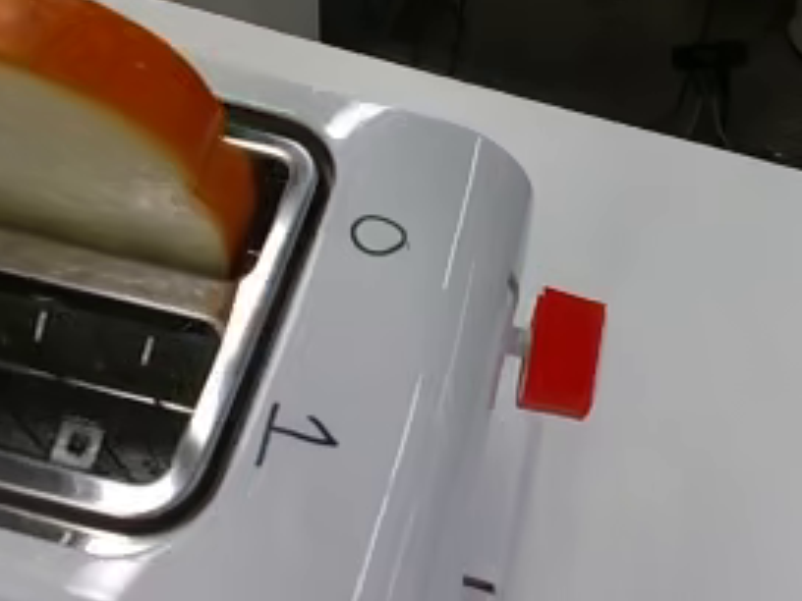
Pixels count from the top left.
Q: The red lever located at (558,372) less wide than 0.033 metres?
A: yes
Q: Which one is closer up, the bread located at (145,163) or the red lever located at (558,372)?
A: the bread
